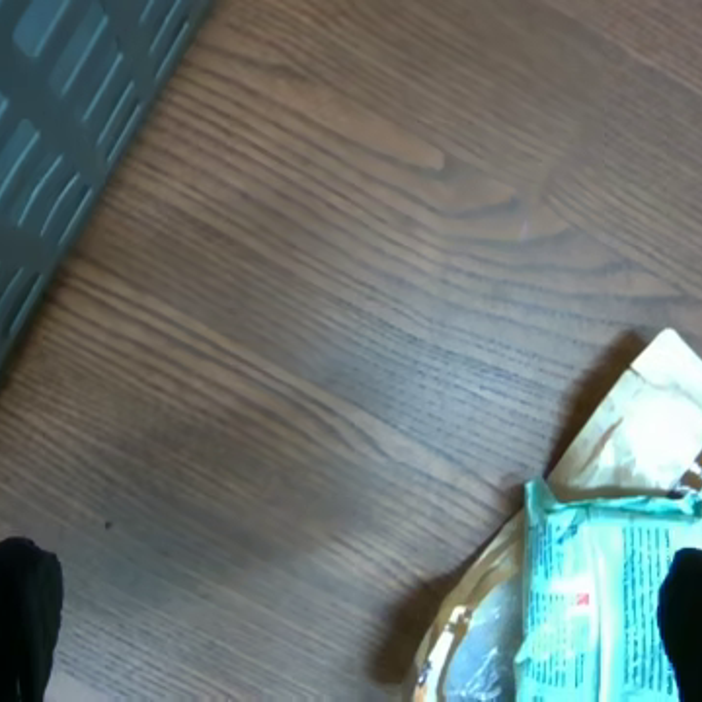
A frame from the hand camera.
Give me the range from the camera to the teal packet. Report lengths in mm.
The teal packet sits about 250 millimeters away.

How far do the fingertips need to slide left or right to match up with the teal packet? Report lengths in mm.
For the teal packet: 98 millimeters to the right.

